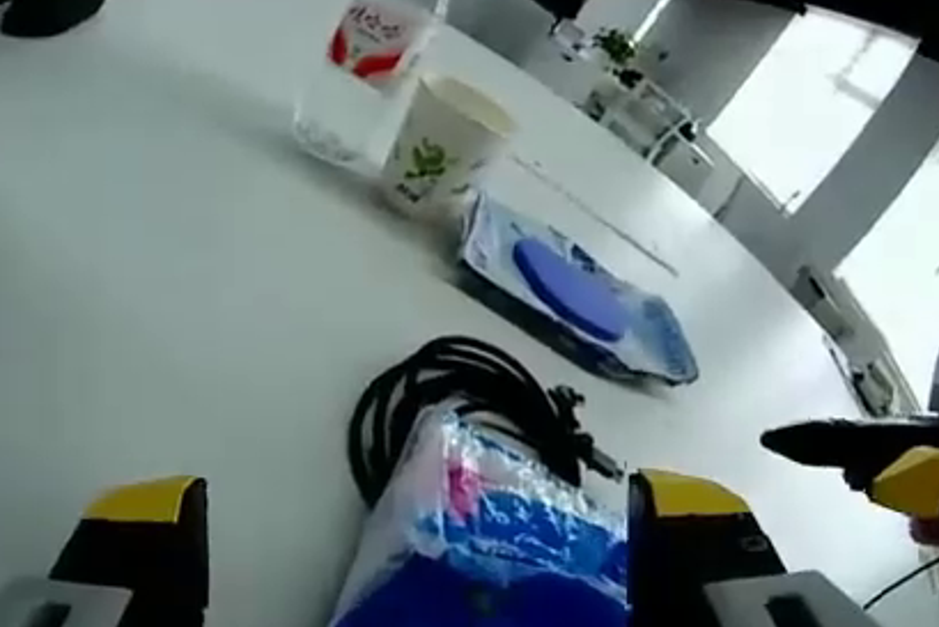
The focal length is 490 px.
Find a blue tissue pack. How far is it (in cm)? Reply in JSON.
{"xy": [478, 623], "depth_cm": 11.4}
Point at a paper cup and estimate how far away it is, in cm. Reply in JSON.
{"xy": [458, 129], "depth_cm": 26.8}
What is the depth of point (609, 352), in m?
0.299
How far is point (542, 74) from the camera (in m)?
2.982
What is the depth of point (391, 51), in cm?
26.0
